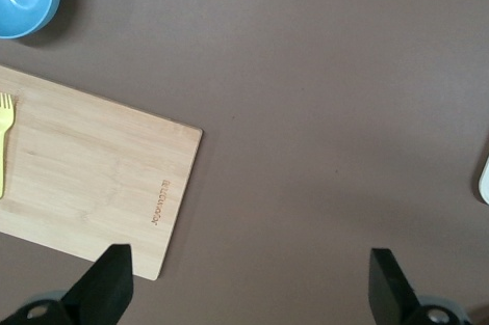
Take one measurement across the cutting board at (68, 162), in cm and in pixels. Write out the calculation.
Actual span ≈ 23.6 cm
Edges: (43, 244), (90, 94)
Apparent span = √((90 − 43)² + (244 − 94)²) = 157 px
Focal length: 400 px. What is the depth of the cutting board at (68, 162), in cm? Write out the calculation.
Distance = focal length × actual span ÷ apparent span = 400 × 23.6 ÷ 157 = 60.1 cm
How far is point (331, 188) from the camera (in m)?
0.586
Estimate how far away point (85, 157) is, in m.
0.570
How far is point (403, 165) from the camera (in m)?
0.581
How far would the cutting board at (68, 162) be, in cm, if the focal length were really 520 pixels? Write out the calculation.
Distance = focal length × actual span ÷ apparent span = 520 × 23.6 ÷ 157 = 78.2 cm
